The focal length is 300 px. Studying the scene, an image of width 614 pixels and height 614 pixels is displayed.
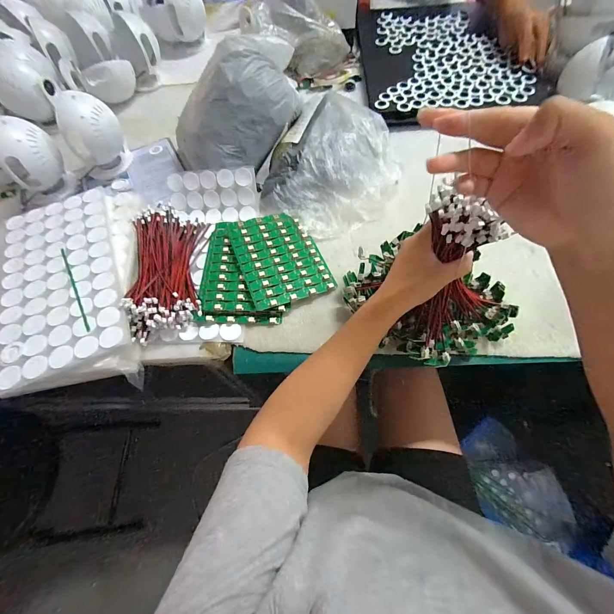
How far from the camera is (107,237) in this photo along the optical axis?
0.454 meters

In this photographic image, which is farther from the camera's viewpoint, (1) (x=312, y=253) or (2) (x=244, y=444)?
(1) (x=312, y=253)

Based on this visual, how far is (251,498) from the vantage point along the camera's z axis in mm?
249

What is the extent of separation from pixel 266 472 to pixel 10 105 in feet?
2.857

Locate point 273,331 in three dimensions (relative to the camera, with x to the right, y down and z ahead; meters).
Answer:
(-0.048, 0.035, 0.424)

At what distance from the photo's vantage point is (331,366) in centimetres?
34.8

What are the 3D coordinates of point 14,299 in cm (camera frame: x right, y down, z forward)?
(-40.2, -1.0, 40.7)

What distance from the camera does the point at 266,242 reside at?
46.2 centimetres

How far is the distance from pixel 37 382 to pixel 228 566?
32.8 centimetres

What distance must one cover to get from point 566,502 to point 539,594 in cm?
81.7

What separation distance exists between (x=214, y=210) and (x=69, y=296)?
0.829 ft

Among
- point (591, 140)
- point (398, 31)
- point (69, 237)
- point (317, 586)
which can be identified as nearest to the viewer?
point (591, 140)

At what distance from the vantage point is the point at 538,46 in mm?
593

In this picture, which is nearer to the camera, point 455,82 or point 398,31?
point 455,82

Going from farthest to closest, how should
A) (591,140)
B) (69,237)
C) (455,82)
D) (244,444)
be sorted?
(455,82) → (69,237) → (244,444) → (591,140)

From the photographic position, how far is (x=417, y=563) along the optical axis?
246mm

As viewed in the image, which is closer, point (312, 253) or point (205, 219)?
point (312, 253)

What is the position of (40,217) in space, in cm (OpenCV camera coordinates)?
(-43.1, -14.5, 47.8)

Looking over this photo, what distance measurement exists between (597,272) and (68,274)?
579mm

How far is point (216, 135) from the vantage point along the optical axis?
1.571 feet

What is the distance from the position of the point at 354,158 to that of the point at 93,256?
1.428 feet

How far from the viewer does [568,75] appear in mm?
552

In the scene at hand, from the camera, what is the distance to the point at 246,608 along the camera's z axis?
0.185 m
